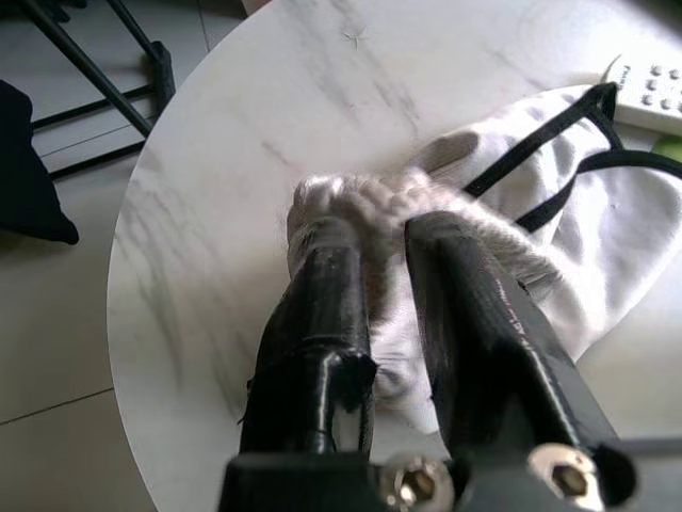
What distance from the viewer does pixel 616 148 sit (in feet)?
0.793

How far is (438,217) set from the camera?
88mm

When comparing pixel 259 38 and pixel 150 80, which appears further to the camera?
pixel 150 80

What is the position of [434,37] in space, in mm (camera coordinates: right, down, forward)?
(62, -139, 282)

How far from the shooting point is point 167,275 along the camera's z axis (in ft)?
0.825

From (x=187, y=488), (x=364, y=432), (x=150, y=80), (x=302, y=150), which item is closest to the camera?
(x=364, y=432)

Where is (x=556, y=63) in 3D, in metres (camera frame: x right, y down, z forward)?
(0.129, -0.111, 0.256)

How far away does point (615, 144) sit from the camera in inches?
9.59

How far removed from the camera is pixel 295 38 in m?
0.306

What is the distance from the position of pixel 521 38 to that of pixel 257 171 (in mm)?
185

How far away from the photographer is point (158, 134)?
11.78 inches

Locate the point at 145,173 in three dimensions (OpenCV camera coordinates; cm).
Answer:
(-13.0, -5.1, 28.8)

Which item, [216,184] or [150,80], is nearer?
[216,184]

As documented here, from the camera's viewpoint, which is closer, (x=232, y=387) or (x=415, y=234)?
(x=415, y=234)

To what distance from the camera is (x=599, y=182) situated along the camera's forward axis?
0.764 feet

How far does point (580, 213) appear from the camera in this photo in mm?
228

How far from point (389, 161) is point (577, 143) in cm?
10.2

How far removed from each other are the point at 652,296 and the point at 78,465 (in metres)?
0.953

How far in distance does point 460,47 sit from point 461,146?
0.081 meters

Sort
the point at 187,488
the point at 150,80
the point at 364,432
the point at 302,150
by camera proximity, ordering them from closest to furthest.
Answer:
the point at 364,432, the point at 187,488, the point at 302,150, the point at 150,80

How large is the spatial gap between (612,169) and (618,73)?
2.15 inches

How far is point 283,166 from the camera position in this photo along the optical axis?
0.267 metres

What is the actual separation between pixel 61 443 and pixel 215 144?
831mm
